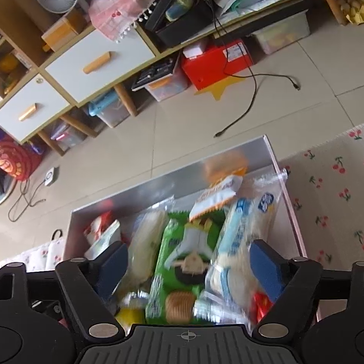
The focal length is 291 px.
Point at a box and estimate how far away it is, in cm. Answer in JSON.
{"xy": [165, 182], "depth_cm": 30.6}
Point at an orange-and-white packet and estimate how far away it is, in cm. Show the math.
Location: (216, 196)
Endpoints: (189, 217), (242, 179)
Size in the image = √((242 − 189)² + (217 − 179)²) = 65 px
Actual size ≈ 5.8 cm
Depth = focal length × actual size / size in the image = 291 × 5.8 / 65 = 26.0 cm
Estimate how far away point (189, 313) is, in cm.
20.4
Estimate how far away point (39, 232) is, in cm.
105.3
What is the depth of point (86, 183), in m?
1.051
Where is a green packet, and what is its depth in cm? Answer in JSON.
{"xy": [185, 258], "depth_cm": 22.5}
